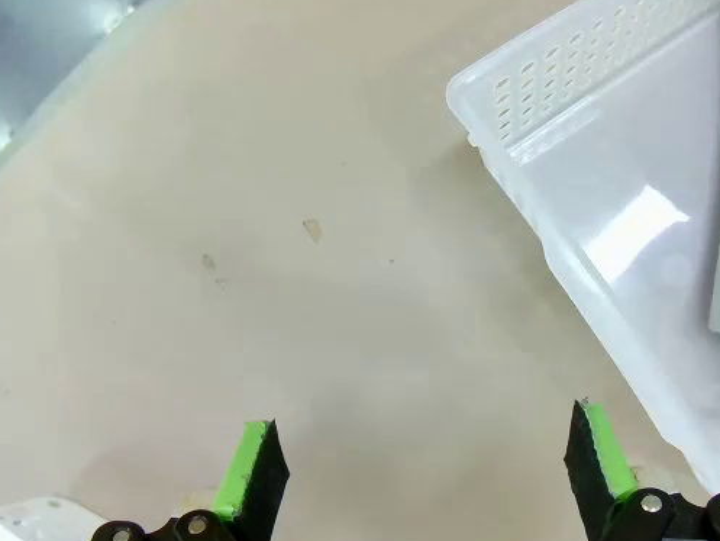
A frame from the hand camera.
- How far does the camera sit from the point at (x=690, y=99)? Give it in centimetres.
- Looks like 22.5 cm.
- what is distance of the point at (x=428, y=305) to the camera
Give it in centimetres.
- About 24.3 cm.
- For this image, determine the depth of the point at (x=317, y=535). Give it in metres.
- Roughly 0.240 m from the viewpoint.
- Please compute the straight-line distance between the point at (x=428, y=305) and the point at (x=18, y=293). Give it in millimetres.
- Around 272 mm.
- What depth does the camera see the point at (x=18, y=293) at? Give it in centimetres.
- Approximately 30.5 cm.
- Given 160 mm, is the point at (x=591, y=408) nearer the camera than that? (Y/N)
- Y
